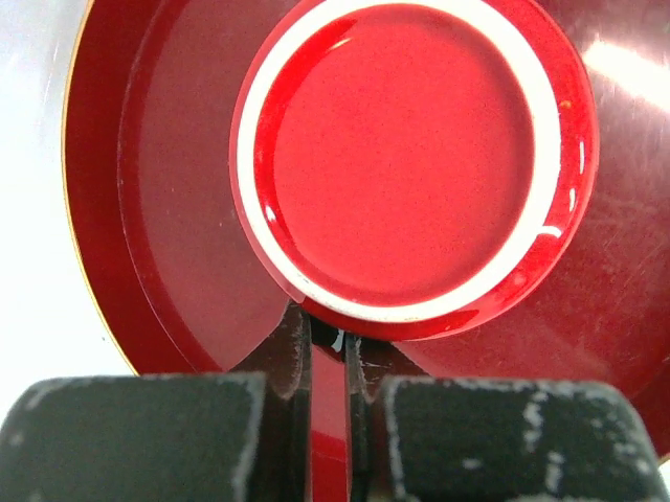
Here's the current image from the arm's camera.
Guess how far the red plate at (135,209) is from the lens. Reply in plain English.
Around 8.4 inches.
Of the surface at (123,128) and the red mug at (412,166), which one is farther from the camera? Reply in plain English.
I think the surface at (123,128).
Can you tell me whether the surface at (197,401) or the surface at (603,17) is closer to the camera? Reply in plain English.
The surface at (197,401) sits closer.
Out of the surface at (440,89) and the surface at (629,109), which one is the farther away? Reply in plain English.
The surface at (629,109) sits farther back.
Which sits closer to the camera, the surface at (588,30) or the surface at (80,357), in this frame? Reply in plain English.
The surface at (588,30) is in front.
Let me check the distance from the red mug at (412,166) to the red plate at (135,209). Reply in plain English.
roughly 6.8 inches
